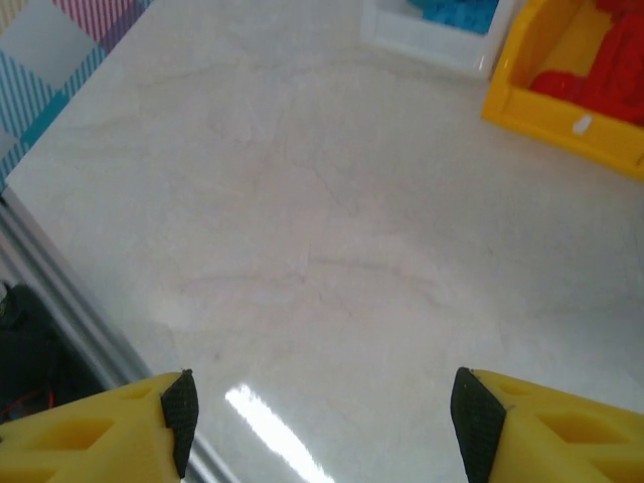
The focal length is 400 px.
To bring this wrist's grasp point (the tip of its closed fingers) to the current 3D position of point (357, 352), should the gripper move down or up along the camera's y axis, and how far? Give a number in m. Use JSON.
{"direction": "down", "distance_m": 0.048}

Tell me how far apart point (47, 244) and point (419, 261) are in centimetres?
41.6

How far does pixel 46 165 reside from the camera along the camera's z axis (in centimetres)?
49.0

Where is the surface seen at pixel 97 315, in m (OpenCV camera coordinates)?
(-0.221, 0.073, 0.393)

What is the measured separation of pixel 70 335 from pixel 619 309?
0.47m

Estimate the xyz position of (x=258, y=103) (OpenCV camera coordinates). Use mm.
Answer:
(-61, -144, 407)

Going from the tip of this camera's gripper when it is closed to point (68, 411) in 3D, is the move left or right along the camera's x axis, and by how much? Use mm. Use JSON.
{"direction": "left", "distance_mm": 46}

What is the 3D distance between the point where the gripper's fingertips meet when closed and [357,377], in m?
0.21

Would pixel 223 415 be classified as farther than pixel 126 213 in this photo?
No

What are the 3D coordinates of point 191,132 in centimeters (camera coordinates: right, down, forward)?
(-13.6, -12.0, 42.6)

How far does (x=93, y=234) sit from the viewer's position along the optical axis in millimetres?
427

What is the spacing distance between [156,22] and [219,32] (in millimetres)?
111

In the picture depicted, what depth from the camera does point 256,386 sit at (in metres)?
0.32

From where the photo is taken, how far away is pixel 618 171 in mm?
254

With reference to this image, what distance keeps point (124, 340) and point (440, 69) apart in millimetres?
383

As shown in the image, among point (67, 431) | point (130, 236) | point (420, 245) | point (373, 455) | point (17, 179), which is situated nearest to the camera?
point (67, 431)

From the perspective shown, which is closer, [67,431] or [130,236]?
[67,431]

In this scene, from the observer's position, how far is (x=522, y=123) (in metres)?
0.28

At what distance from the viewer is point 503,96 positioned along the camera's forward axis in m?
0.28

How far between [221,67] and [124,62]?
6.18 inches

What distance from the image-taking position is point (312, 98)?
386 millimetres

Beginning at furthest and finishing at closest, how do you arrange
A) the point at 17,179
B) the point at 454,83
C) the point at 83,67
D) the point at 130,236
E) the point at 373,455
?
the point at 83,67 > the point at 17,179 > the point at 130,236 > the point at 454,83 > the point at 373,455

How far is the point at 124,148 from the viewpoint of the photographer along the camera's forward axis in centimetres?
45.3

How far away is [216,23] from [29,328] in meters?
0.39

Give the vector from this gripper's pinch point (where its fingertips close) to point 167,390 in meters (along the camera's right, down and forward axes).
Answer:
(-0.031, -0.005, -0.014)

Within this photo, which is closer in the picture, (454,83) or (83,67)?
(454,83)

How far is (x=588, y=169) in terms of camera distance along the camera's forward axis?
11.20 inches
